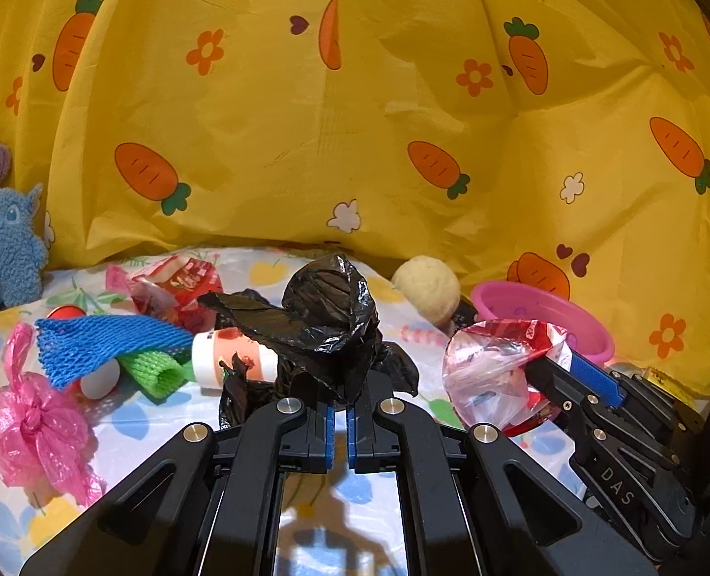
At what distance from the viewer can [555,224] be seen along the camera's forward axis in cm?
49.8

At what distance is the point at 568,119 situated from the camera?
429mm

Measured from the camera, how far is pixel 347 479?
0.202m

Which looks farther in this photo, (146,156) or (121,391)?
(146,156)

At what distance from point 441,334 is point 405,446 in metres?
0.364

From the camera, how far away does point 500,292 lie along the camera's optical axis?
46.5 cm

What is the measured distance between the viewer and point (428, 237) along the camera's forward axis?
66.8cm

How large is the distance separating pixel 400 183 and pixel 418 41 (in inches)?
12.10

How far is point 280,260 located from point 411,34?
508 millimetres

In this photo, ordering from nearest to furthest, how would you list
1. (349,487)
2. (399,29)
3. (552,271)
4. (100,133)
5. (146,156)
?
(349,487)
(100,133)
(146,156)
(399,29)
(552,271)

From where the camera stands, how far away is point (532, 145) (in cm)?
52.7

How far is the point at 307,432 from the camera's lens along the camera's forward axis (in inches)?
3.01

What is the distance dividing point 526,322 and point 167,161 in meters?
0.535

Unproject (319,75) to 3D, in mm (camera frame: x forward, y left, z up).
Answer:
(337, 46, 293)

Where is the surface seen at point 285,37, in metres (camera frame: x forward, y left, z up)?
(0.297, 0.092, 0.346)

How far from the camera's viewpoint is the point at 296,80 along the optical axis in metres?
0.337

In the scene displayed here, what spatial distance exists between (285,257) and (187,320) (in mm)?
233

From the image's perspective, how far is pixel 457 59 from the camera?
43.3 centimetres

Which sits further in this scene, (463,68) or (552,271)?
(552,271)

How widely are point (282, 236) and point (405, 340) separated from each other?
0.902 ft

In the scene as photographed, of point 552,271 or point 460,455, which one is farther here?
point 552,271

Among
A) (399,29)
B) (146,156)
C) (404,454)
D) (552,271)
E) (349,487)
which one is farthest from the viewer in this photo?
(552,271)

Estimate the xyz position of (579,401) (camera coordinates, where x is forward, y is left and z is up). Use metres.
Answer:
(0.108, -0.111, -0.057)
